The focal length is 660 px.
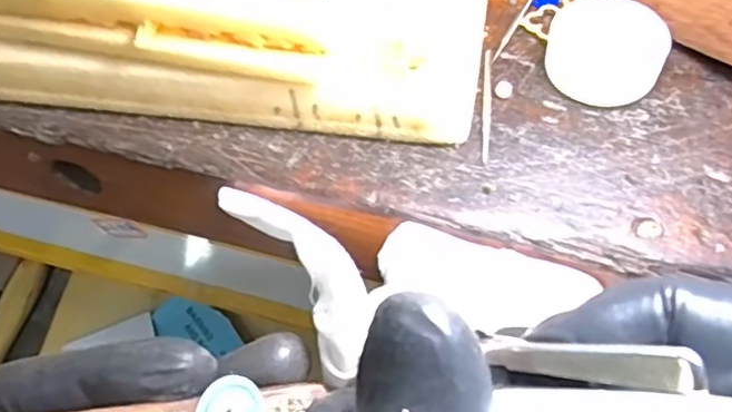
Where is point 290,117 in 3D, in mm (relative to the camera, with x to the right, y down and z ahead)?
(-21, -24, 184)

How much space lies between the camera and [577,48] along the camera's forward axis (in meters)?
0.19

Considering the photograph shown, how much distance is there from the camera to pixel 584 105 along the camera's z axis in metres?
0.18

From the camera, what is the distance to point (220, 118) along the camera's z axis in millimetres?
191

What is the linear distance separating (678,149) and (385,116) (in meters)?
0.08

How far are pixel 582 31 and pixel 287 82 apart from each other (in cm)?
8.5

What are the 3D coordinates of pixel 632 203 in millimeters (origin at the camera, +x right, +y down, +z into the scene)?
(69, -1, 165)

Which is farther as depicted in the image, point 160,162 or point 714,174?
point 160,162

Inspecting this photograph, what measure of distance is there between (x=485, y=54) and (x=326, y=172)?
0.202ft

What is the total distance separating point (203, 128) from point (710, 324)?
0.15m

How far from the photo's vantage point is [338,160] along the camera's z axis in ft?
0.59

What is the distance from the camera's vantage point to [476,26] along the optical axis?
0.665 feet

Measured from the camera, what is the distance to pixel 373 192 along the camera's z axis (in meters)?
0.17

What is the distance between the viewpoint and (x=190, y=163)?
187 millimetres

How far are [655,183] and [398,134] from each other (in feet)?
0.23

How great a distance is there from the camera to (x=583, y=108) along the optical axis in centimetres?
18.4

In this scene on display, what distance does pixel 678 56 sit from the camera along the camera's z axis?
0.19 m

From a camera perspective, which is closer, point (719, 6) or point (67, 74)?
point (719, 6)

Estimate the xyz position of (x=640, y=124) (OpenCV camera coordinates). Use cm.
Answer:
(7.6, -2.3, 17.9)
